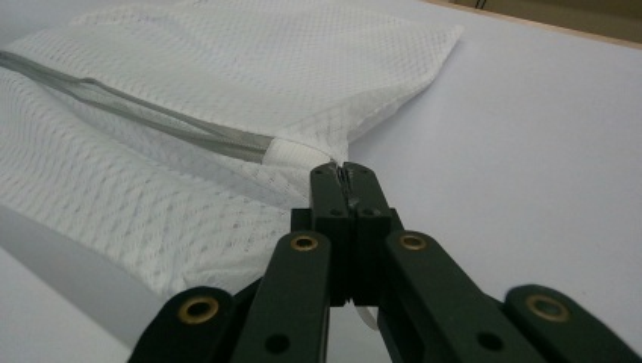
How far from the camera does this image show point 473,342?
0.05 meters

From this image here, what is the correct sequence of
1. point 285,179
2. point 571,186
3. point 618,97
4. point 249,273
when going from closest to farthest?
1. point 249,273
2. point 285,179
3. point 571,186
4. point 618,97

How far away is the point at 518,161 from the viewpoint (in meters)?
0.21

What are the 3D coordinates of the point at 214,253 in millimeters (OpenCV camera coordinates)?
(-45, 31, 139)

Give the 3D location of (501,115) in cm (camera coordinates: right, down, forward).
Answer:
(13.4, -4.8, 24.2)

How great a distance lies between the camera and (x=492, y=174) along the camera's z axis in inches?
7.87

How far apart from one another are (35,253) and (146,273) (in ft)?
0.22

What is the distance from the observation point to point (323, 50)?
12.00 inches

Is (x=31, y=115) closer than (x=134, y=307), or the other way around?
(x=134, y=307)

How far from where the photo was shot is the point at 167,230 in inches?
5.98

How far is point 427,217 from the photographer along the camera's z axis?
0.18 metres

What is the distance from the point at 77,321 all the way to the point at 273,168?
10.6 centimetres

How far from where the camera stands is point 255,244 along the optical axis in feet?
0.46

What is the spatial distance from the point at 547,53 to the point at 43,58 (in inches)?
17.50

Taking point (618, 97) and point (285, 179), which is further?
point (618, 97)

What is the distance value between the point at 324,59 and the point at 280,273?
262mm

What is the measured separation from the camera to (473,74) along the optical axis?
281 millimetres

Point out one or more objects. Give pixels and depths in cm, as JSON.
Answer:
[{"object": "zipper", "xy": [153, 123], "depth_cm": 21.6}]
